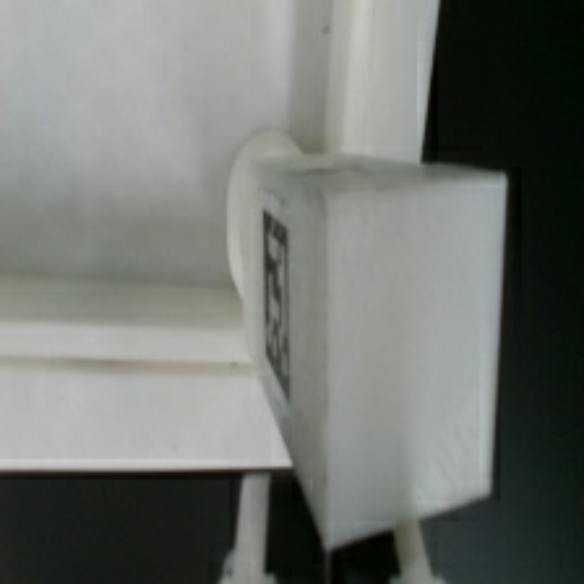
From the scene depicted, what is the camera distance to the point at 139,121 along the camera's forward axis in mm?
141

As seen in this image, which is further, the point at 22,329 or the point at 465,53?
the point at 465,53

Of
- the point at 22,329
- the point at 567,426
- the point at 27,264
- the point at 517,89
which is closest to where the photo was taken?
the point at 22,329

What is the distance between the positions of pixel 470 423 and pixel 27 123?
0.14 m

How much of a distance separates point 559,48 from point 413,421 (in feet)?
0.49

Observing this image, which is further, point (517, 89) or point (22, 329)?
point (517, 89)

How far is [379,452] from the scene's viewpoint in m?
0.06

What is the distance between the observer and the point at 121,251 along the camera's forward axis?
0.15 m

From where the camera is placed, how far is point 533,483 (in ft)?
0.68

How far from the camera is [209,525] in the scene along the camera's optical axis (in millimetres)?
180

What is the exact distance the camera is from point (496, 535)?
210mm

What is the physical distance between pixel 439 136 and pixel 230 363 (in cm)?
9.6

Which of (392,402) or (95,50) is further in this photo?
(95,50)

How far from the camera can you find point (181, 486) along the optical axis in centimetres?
17.4

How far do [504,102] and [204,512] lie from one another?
0.16 m

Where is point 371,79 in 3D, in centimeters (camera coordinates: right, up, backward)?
(2.3, 3.6, -12.7)

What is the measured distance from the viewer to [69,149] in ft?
0.46

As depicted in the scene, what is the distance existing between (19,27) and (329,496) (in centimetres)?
13.1

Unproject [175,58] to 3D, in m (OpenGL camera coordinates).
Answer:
(-0.041, 0.043, -0.139)

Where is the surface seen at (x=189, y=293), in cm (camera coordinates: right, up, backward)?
(-3.9, -0.1, -14.9)

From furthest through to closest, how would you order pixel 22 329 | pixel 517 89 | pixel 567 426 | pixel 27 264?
pixel 567 426 → pixel 517 89 → pixel 27 264 → pixel 22 329

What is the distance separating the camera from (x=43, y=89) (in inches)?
5.28
